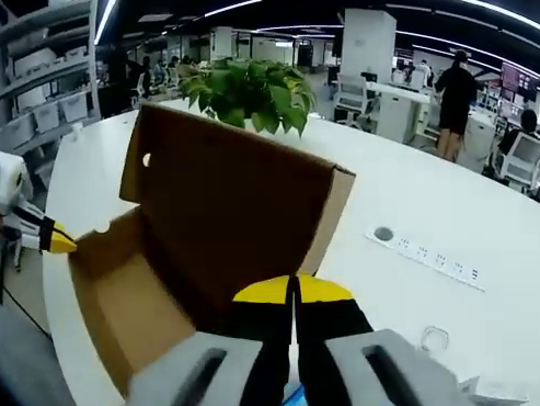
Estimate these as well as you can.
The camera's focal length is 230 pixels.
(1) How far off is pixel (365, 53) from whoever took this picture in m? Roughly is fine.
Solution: It's about 4.2 m away.
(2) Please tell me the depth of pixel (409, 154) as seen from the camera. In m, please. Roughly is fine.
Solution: Roughly 0.7 m.
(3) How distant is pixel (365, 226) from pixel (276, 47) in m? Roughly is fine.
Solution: About 6.2 m, straight-line.
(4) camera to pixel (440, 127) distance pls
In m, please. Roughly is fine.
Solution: 2.0 m.
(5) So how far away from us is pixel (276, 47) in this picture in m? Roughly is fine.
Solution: About 5.1 m from the camera.
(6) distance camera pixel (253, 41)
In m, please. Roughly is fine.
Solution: Looks like 5.1 m.
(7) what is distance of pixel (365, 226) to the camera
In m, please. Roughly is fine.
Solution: Estimated at 0.4 m.
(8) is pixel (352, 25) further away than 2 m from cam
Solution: Yes.
